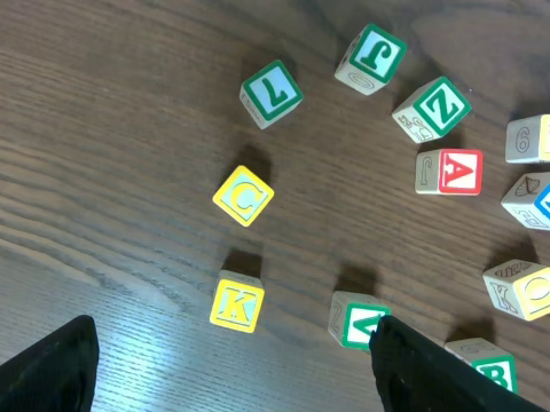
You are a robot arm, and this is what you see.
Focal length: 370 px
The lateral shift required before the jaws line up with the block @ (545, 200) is 211 mm to the right.
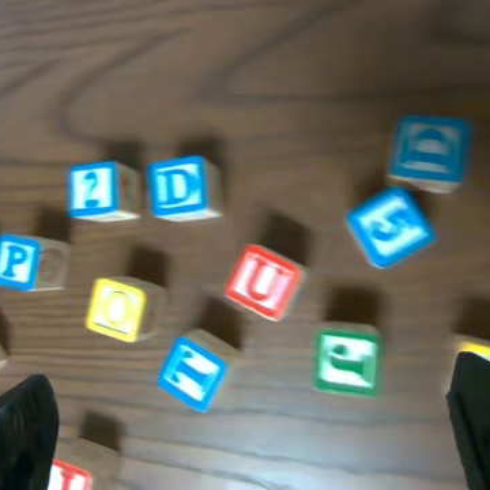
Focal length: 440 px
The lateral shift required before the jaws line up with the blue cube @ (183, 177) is 32 mm to the left.
